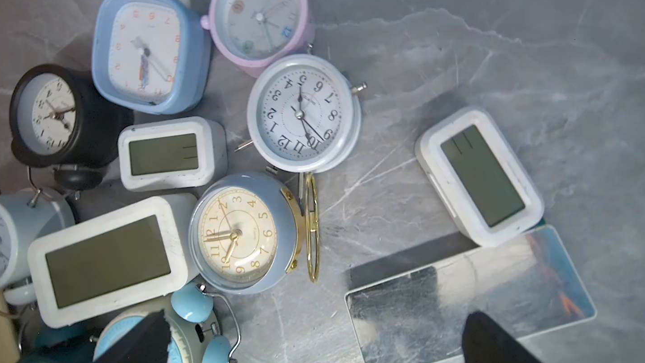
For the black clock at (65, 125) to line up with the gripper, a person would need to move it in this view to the right.
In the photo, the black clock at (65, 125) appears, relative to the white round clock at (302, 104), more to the left.
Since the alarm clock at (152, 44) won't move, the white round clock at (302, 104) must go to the left in the image to meet it.
